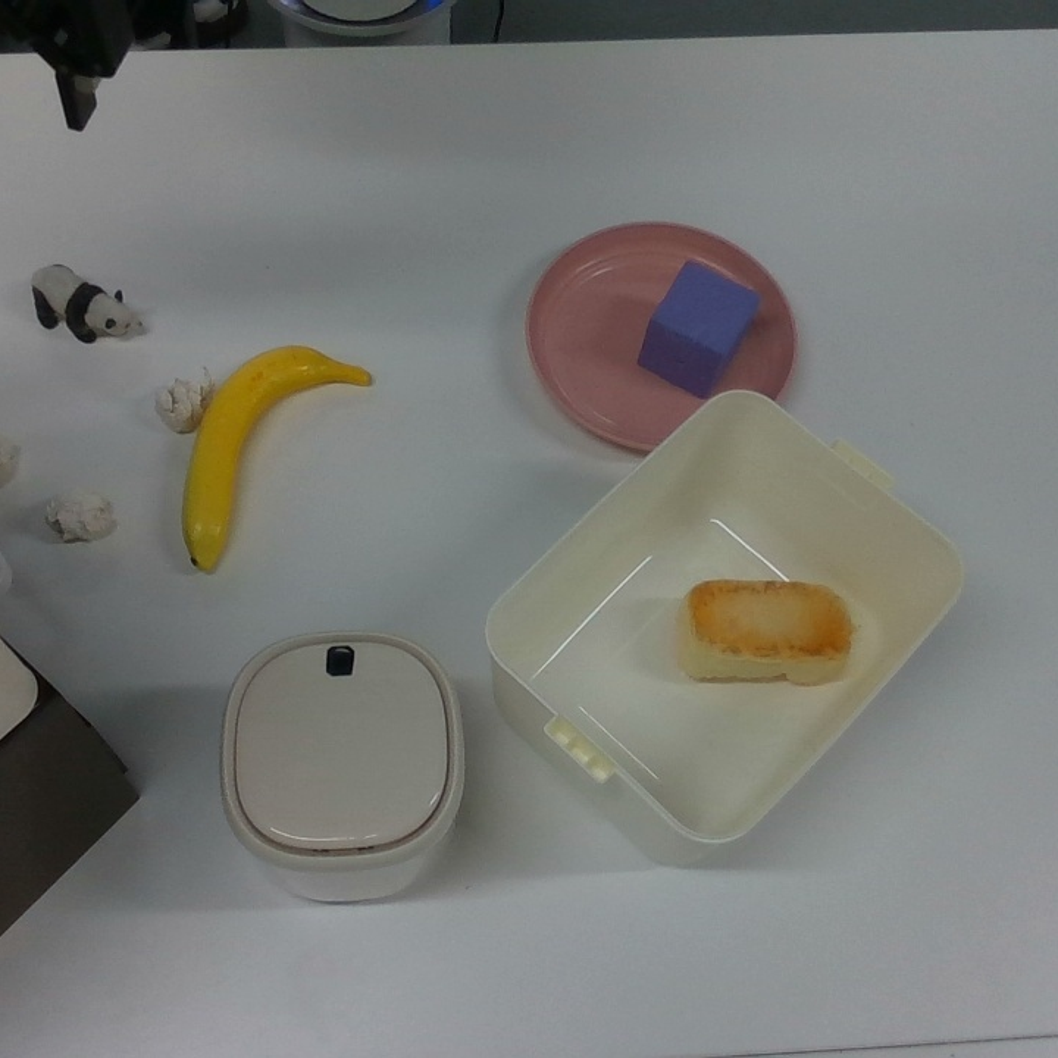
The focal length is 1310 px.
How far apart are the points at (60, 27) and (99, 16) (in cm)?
4.4
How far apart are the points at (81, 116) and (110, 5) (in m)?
0.071
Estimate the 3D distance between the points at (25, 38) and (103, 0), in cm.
4.1
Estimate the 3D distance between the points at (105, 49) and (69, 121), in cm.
6.0
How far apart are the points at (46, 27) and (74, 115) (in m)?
0.051
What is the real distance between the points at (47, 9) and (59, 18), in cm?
1.1
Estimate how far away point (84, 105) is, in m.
0.642
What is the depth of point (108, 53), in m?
0.604
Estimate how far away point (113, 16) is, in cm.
60.1
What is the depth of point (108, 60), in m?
0.605
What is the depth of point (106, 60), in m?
0.603
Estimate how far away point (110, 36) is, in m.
0.616
